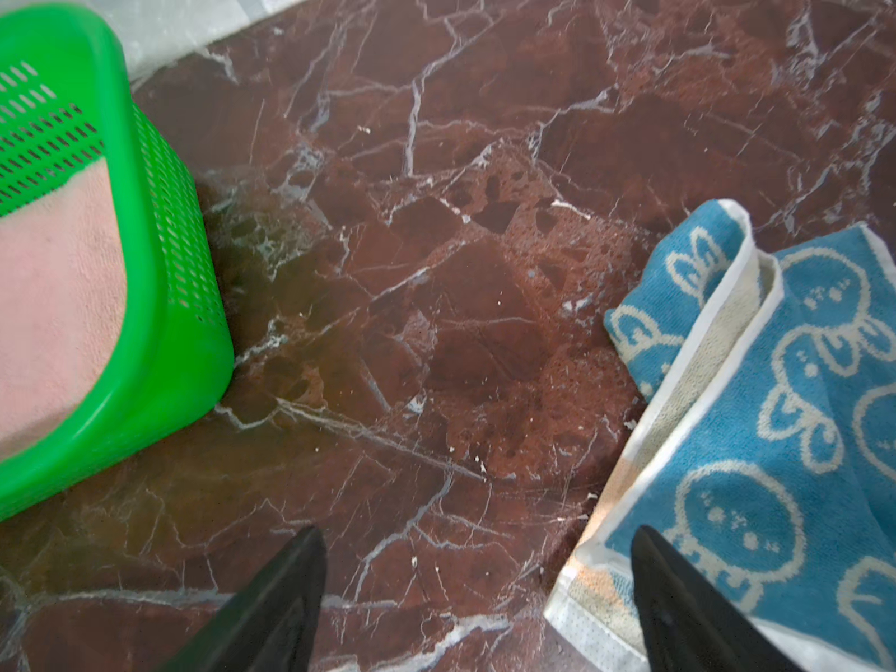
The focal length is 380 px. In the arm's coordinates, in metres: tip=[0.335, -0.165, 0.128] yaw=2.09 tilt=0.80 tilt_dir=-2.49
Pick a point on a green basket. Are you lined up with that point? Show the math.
Green basket: pixel (41, 110)
Where the gripper would land, going straight down: (505, 508)
Error right in the picture ≈ -0.294 m
Error up in the picture ≈ 0.231 m
Picture right, in the arm's axes = (cos(yaw), sin(yaw)) = (cos(2.09), sin(2.09)) = (-0.496, 0.868)
Picture up, in the arm's axes = (-sin(yaw), cos(yaw)) = (-0.868, -0.496)
Move = error right × picture right + error up × picture up = -0.294 × (-0.496, 0.868) + 0.231 × (-0.868, -0.496) = (-0.055, -0.370) m
Goal = tip + move = (0.335, -0.165) + (-0.055, -0.370) = (0.280, -0.535) m
Distance to move = √((-0.055)² + (-0.370)²) = 0.374 m
Lined up (within 0.02 m)? 0.374 ≥ 0.02, so no
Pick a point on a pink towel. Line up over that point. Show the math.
Pink towel: pixel (34, 271)
Where the gripper would land, going straight down: (505, 508)
Error right in the picture ≈ -0.294 m
Error up in the picture ≈ 0.134 m
Picture right, in the arm's axes = (cos(yaw), sin(yaw)) = (cos(2.09), sin(2.09)) = (-0.496, 0.868)
Picture up, in the arm's axes = (-sin(yaw), cos(yaw)) = (-0.868, -0.496)
Move = error right × picture right + error up × picture up = -0.294 × (-0.496, 0.868) + 0.134 × (-0.868, -0.496) = (0.030, -0.322) m
Goal = tip + move = (0.335, -0.165) + (0.030, -0.322) = (0.365, -0.487) m
Distance to move = √(0.030² + (-0.322)²) = 0.323 m
Lined up to begin with (within 0.02 m)? 0.323 ≥ 0.02, so no
